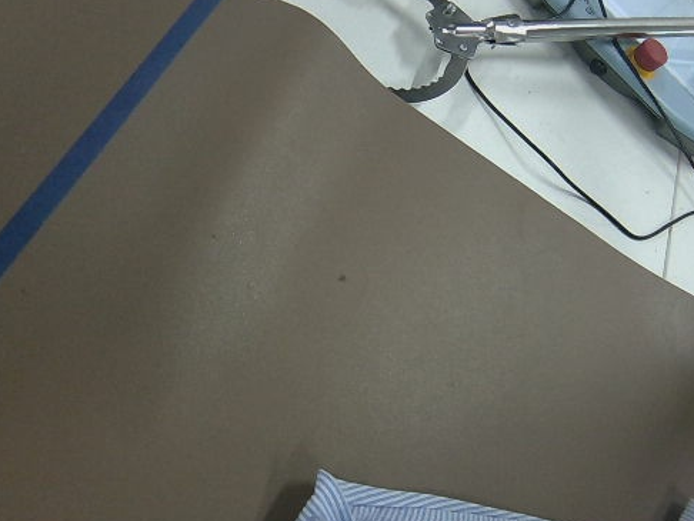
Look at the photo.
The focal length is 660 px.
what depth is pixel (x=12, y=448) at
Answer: around 22 centimeters
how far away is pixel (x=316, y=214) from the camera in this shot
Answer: around 31 centimeters
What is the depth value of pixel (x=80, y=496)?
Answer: around 22 centimeters
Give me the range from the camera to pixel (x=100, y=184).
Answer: around 27 centimeters
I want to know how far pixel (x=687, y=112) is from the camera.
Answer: around 63 centimeters
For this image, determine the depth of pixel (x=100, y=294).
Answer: around 25 centimeters
